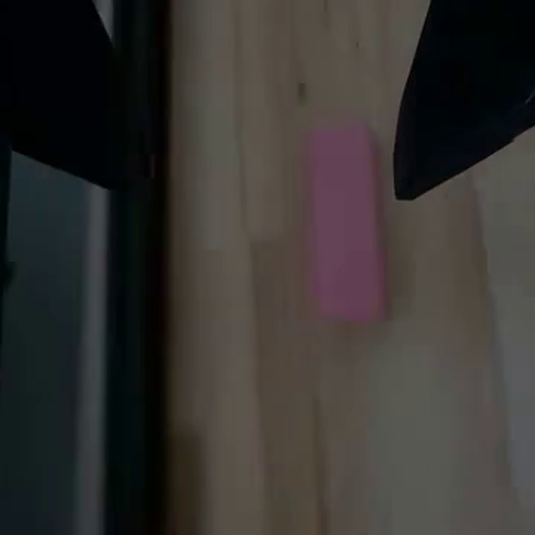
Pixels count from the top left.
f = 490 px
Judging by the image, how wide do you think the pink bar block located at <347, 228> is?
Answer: 1.0 inches
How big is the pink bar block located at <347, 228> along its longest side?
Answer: 2.9 inches
